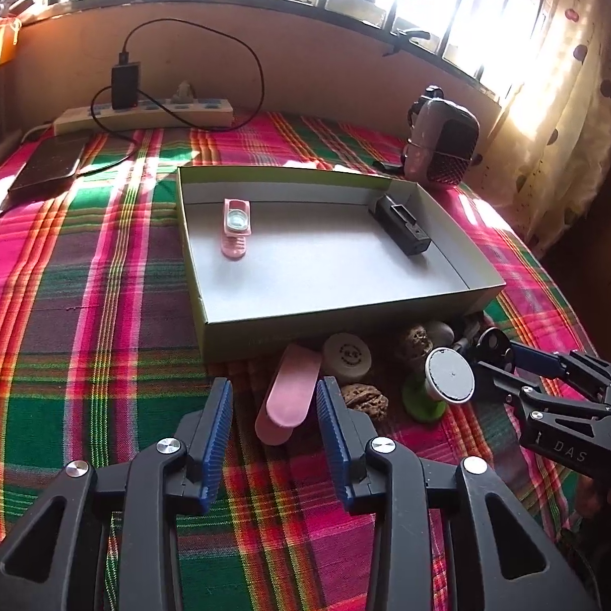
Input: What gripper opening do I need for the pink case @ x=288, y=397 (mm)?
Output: About 18 millimeters
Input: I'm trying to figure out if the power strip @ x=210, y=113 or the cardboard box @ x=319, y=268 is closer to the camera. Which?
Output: The cardboard box
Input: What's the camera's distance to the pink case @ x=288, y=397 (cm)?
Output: About 12.5 centimeters
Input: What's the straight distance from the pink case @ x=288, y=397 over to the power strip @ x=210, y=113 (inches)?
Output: About 15.0 inches
